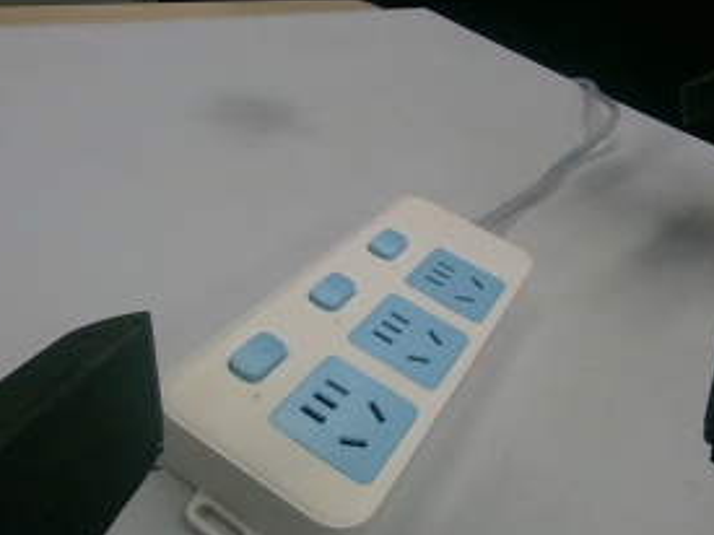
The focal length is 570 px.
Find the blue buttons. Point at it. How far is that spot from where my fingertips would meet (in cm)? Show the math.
Where the fingertips would meet: at (429, 331), depth ≈ 11.4 cm
Blue buttons: at (258, 357), depth ≈ 17.4 cm
Forward = object depth - fingertip depth = 17.4 - 11.4 = 6.0 cm
Right of the fingertips ≈ -4.8 cm
Down from the fingertips ≈ 1.2 cm
Distance = sqrt(forward^2 + right^2 + down^2) = sqrt(6.0^2 + (-4.8)^2 + 1.2^2) = 7.8 cm
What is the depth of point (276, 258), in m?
0.260
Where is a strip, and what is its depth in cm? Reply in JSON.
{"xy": [351, 372], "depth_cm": 18.0}
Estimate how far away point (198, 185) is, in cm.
28.8
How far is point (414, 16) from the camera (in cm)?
62.5
